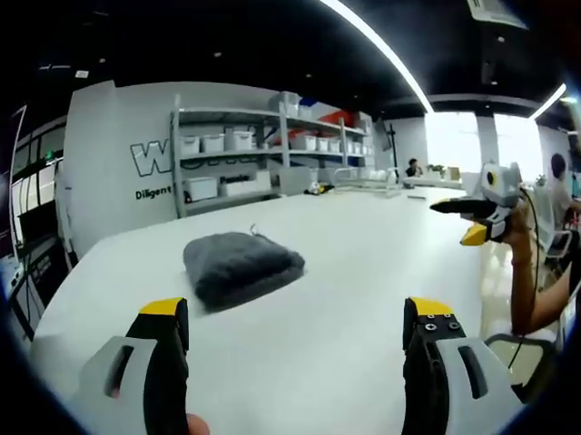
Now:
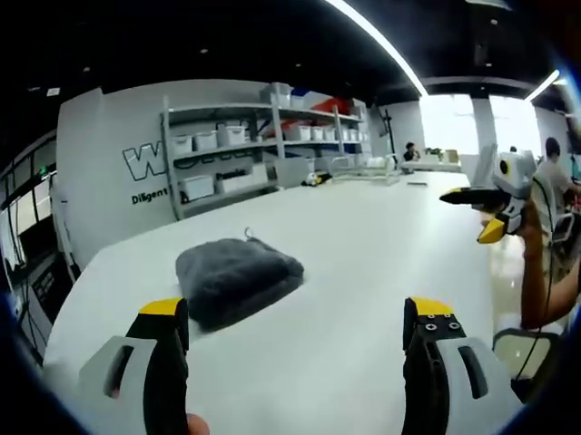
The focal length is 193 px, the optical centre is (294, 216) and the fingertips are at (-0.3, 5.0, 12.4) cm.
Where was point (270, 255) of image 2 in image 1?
[275, 248]
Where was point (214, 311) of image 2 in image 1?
[222, 292]
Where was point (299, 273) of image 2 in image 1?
[300, 265]
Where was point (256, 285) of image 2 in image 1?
[262, 271]
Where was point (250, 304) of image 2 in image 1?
[254, 288]
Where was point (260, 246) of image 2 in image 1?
[265, 240]
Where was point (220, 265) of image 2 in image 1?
[228, 252]
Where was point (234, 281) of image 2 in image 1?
[243, 265]
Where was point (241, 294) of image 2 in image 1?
[246, 280]
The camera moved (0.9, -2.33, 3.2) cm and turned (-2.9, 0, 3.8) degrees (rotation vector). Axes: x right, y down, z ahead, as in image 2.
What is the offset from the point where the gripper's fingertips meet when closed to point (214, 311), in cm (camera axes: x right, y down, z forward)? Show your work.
Match in image 1: (222, 292)
Lens distortion: too large to triangulate
Depth ≈ 21.3 cm
Right of the camera ≈ -10.4 cm
Down from the camera ≈ 12.3 cm
Offset = (right, down, depth) − fingertips = (-10.4, 12.3, 21.3) − (-0.3, 5.0, 12.4) = (-10.1, 7.3, 8.9) cm
Between the fingers? no
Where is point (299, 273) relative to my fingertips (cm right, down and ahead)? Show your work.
Match in image 1: (300, 265)
Lens distortion: small
Corrected for the turn = (300, 265) rotated by (2.9, 0, -3.8) degrees = (303, 254)
Shift in y = 254 − 273 = -19 px
Pixels from centre = 254 − 216 = 38 px
Depth = (focal length × move down − pixels from centre × move ahead) ÷ shift = (193 × (-2.33) − 38 × 3.2) ÷ (-19) = (-449.69 − 121.6) ÷ (-19) = -571.29 ÷ (-19) = 30.1 cm
Right of the camera ≈ 0.7 cm
Down from the camera ≈ 9.1 cm
Offset = (right, down, depth) − fingertips = (0.7, 9.1, 30.1) − (-0.3, 5.0, 12.4) = (1.0, 4.1, 17.7) cm
Between the fingers? no
